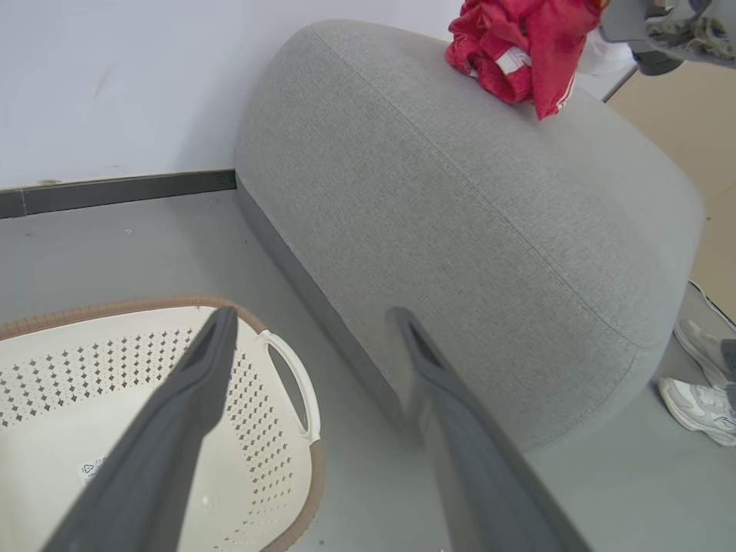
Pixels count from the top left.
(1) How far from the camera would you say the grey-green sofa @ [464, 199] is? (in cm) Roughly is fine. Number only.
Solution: 36
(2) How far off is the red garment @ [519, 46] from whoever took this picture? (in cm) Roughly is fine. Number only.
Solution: 39
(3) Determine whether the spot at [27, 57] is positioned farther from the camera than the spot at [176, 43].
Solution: no
